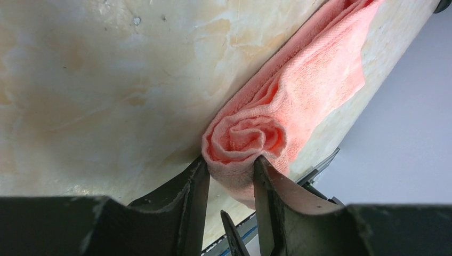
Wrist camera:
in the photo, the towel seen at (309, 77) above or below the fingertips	above
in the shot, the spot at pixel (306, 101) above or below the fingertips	above
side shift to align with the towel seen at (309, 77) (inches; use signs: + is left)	-2
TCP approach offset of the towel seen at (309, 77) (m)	0.05
